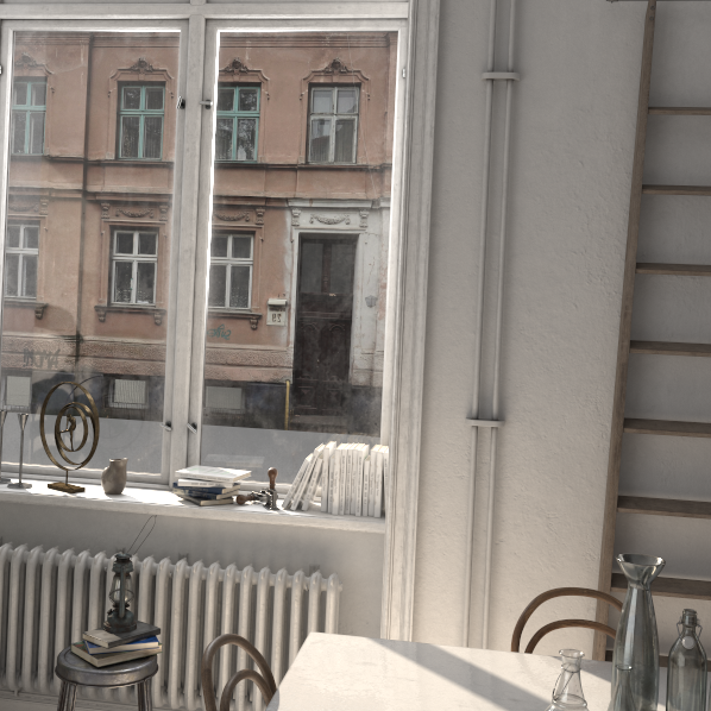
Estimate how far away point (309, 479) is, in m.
3.970
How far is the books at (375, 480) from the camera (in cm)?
399.9
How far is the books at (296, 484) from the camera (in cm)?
403.1
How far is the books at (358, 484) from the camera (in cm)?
401.0
